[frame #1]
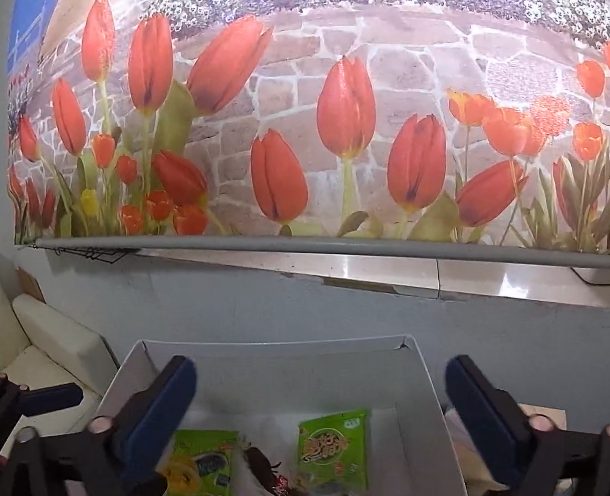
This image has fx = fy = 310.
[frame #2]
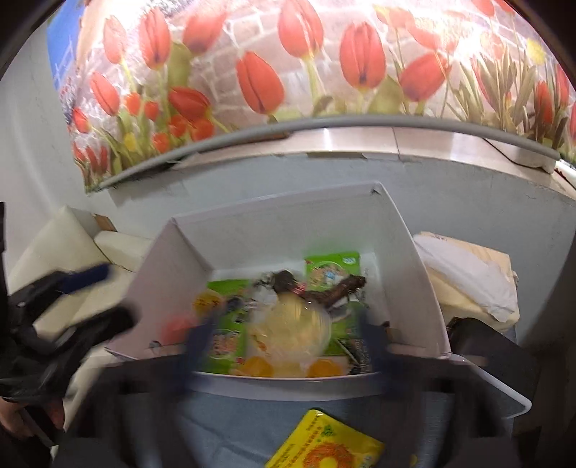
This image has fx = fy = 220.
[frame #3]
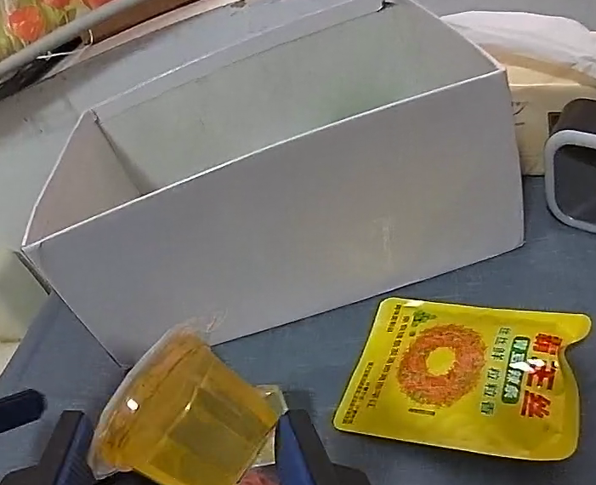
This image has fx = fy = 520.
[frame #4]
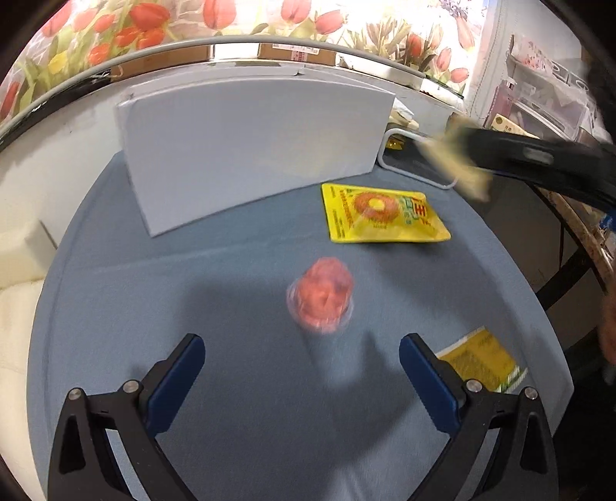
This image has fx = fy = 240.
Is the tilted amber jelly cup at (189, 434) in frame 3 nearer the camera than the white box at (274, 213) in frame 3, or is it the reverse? The tilted amber jelly cup is in front.
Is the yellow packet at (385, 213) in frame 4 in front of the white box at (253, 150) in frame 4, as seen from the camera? No
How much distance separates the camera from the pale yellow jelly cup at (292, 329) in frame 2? The depth is 24.0 centimetres.
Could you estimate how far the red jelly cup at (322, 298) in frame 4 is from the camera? I'd say 14.6 centimetres.
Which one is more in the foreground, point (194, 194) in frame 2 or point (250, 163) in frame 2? Closer: point (250, 163) in frame 2
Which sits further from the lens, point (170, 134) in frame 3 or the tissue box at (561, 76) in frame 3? Point (170, 134) in frame 3, I'd say.
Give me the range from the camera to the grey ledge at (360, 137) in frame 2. Roughly 32.7 centimetres.
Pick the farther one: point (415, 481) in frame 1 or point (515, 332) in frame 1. Point (515, 332) in frame 1 lies farther out.
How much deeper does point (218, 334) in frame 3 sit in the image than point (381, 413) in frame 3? 7.4 centimetres more distance.
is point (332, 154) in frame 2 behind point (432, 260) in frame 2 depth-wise Yes
